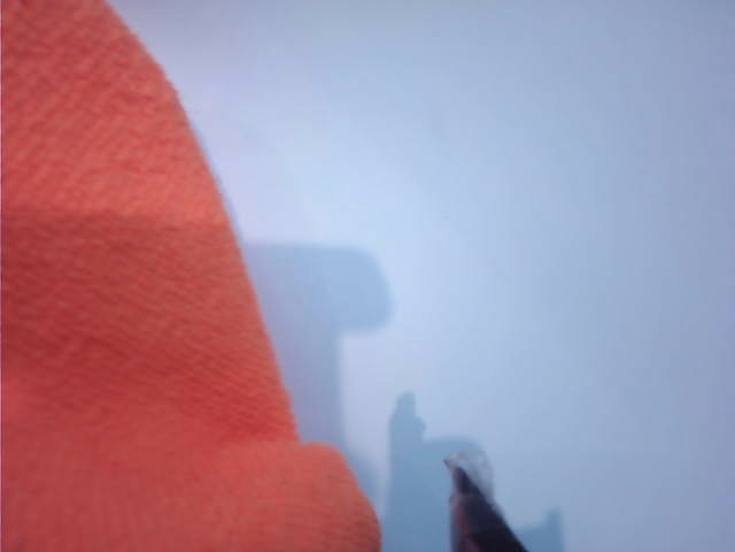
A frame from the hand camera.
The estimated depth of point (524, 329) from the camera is 17.2 cm.
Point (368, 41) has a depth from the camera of 16.5 cm.
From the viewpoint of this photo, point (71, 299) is 9.6 cm away.
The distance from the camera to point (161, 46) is 14.1 cm.
